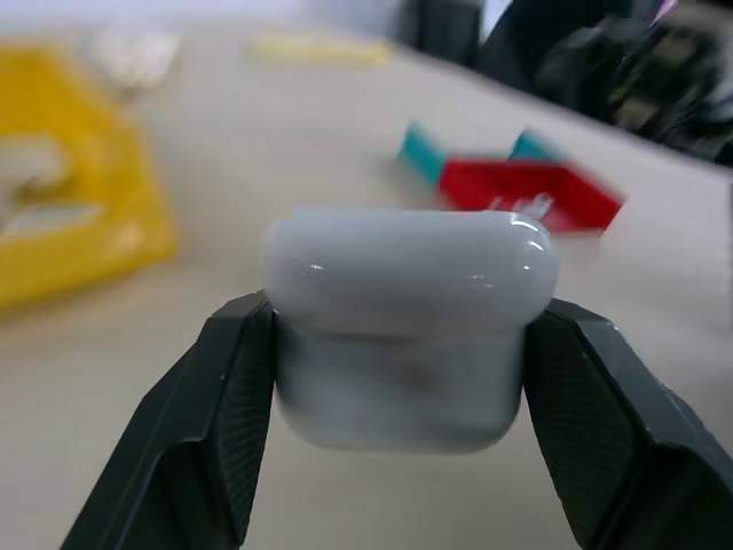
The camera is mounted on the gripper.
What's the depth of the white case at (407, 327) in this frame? Around 78 millimetres
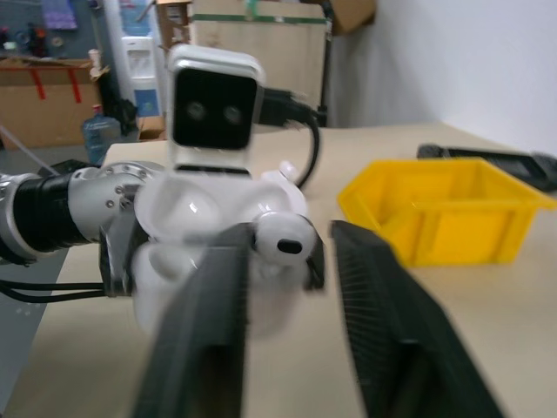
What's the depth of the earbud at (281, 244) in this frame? Around 103 millimetres
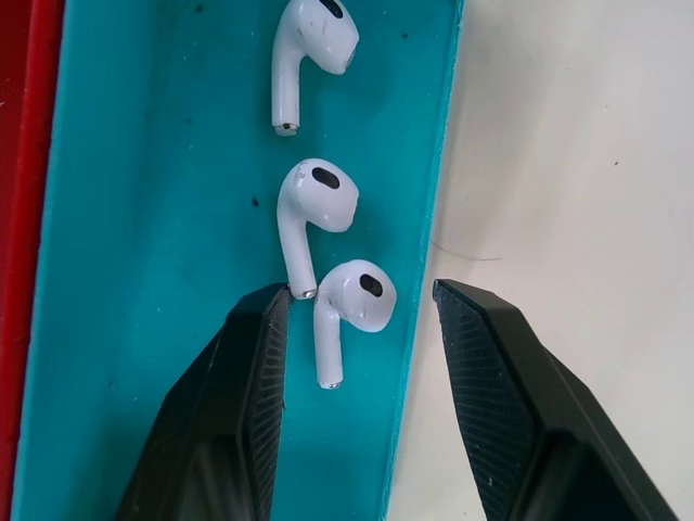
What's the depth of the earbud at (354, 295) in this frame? Around 105 millimetres
